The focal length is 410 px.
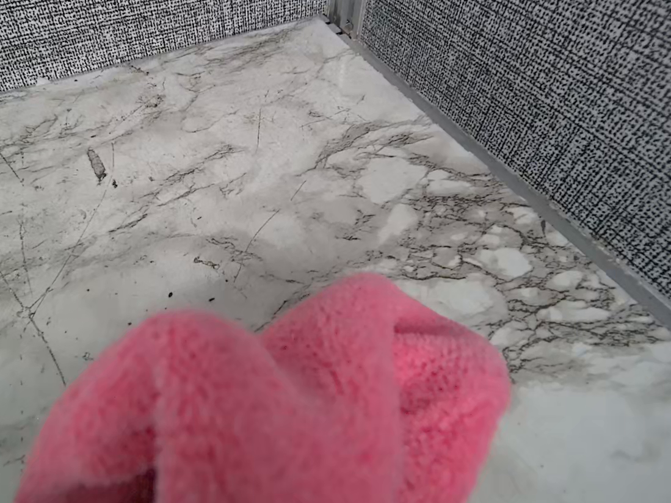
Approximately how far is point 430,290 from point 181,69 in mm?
335

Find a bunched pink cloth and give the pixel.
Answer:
(270, 441)

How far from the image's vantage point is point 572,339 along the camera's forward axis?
0.277m

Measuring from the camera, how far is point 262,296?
263 millimetres

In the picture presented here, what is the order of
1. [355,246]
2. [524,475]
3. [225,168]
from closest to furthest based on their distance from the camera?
[524,475], [355,246], [225,168]

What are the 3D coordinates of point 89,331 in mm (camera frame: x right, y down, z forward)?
(-153, 47, 230)

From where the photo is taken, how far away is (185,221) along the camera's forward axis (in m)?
0.290

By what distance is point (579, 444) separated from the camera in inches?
9.52

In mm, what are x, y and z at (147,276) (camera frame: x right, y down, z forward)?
(-128, 16, 259)

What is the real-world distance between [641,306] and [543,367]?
0.080 meters

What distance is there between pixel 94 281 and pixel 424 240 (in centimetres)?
22.9

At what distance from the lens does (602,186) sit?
381 mm

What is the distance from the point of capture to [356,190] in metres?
0.330

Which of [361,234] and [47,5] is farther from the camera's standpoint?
[47,5]

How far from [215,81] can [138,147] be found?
11.9cm

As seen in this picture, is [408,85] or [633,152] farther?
[408,85]

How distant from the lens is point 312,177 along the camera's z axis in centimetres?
33.3

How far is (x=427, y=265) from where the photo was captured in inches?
11.65
